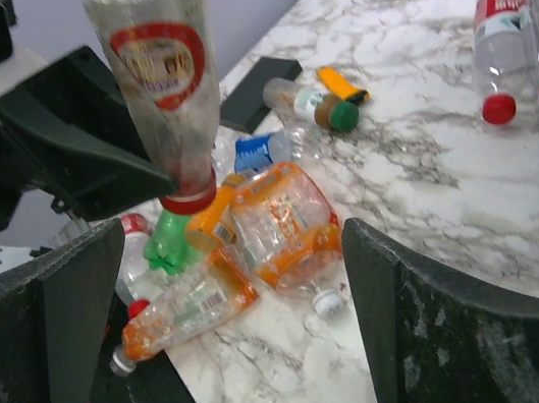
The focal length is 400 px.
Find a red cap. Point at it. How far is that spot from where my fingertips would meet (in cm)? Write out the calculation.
Where the fingertips would meet: at (230, 228), depth: about 14.9 cm
Red cap: at (500, 107), depth: about 42.8 cm
Forward = object depth - fingertip depth = 42.8 - 14.9 = 27.9 cm
Right of the fingertips: about 28.1 cm
Down from the fingertips: about -9.4 cm
Distance = sqrt(forward^2 + right^2 + down^2) = sqrt(27.9^2 + 28.1^2 + (-9.4)^2) = 40.7 cm
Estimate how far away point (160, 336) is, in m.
0.473
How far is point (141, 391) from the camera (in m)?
0.498
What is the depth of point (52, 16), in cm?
67.6
